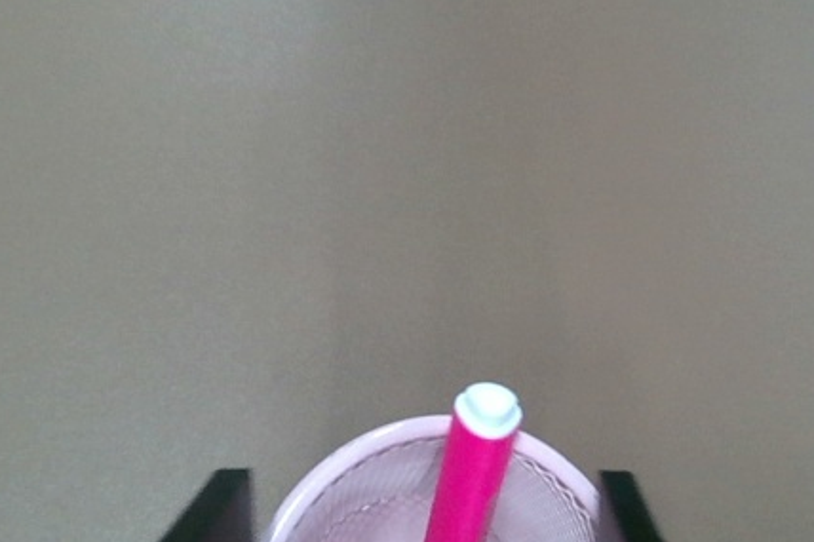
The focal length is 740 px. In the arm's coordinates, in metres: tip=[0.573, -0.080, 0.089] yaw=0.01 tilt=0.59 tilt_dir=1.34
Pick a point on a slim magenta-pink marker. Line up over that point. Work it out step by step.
Slim magenta-pink marker: at (459, 535)
Going straight down, the gripper lands at: (404, 527)
Error right in the image ≈ 0.011 m
Error up in the image ≈ -0.006 m
Image right, in the arm's axes = (cos(yaw), sin(yaw)) = (cos(0.01), sin(0.01)) = (1.000, 0.010)
Image up, in the arm's axes = (-sin(yaw), cos(yaw)) = (-0.010, 1.000)
Move = error right * image right + error up * image up = 0.011 * (1.000, 0.010) + (-0.006) * (-0.010, 1.000) = (0.011, -0.006) m
Goal = tip + move = (0.573, -0.080) + (0.011, -0.006) = (0.584, -0.086) m
Length of the move = sqrt(0.011^2 + (-0.006)^2) = 0.013 m
Lined up before moving (within 0.02 m)? 0.013 < 0.02, so yes
